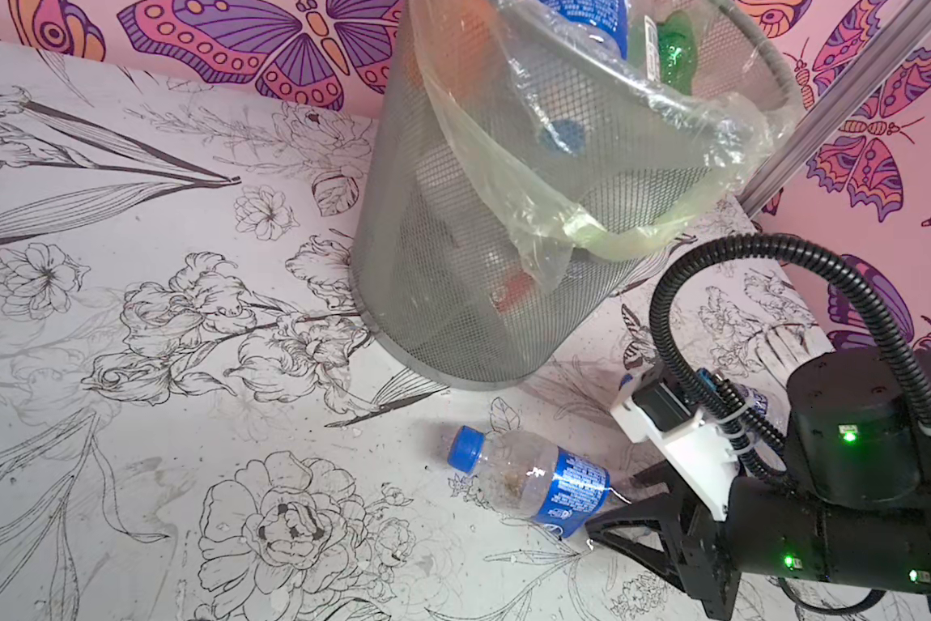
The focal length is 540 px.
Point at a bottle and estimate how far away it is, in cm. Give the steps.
Pixel: (545, 485)
Endpoints: (453, 441), (596, 512)
Size in the image = sqrt((596 - 453)**2 + (512 - 441)**2) = 160 px
True size ~ 12.0 cm
Distance from the camera = focal length * true size / size in the image = 540 * 12.0 / 160 = 40.5 cm
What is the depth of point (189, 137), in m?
0.516
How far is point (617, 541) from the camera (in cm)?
40.2
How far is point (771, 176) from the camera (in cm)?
88.3
